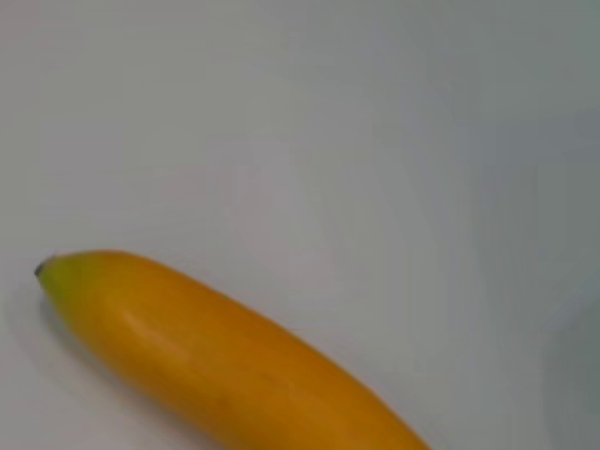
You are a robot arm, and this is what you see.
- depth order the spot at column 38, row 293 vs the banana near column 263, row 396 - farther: the spot at column 38, row 293
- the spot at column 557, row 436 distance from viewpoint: 26.7cm
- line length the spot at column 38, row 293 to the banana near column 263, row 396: 9.6cm
